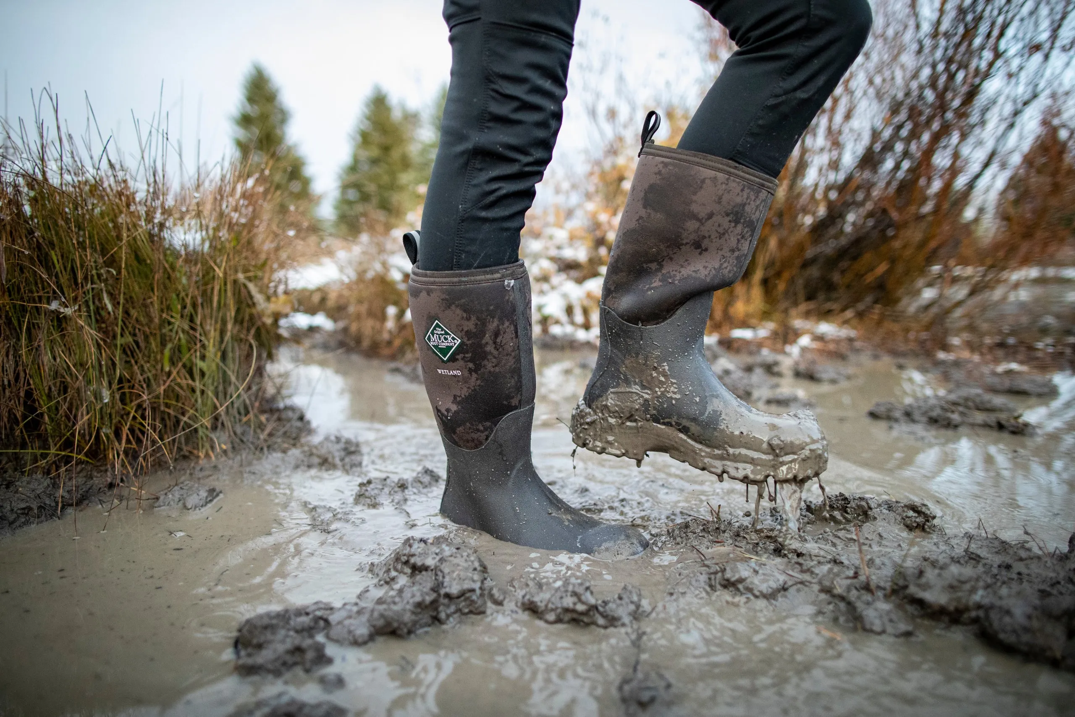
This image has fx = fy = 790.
Question: Camera distance of the mud clump at 394,610? Roughly is fine. Don't use digits.
Answer: Seventy-eight centimetres.

Question: Range to the boot cuff binding at 713,164? Roughly is fine. Don't use digits.
Answer: Eighty-seven centimetres.

Question: how far is it the mud clump at 394,610 to the boot cuff binding at 713,164
Roughly is fine. Don't use digits.
Answer: Fifty-eight centimetres.

Question: What's the camera's distance to the rubber boot at 671,320? Roughly is fine. Don't use digits.
Answer: Ninety-two centimetres.

Question: camera to the boot sole at 691,450 distance pls
Roughly is fine. Don't use digits.
Answer: Ninety-two centimetres.

Question: The boot sole at 691,450 from the rubber boot at 671,320, distance? Roughly is fine. Don't use digits.
Answer: Fifteen centimetres.

